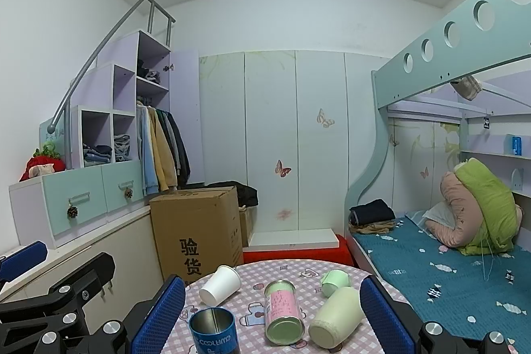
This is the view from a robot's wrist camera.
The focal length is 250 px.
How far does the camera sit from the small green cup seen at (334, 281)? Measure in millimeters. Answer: 520
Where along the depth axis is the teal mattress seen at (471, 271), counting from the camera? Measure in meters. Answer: 0.967
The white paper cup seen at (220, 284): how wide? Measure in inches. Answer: 2.5
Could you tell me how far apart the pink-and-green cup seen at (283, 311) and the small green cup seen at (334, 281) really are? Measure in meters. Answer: 0.169
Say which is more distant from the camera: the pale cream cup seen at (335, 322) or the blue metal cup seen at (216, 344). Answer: pale cream cup
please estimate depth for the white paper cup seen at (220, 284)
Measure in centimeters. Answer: 53.6
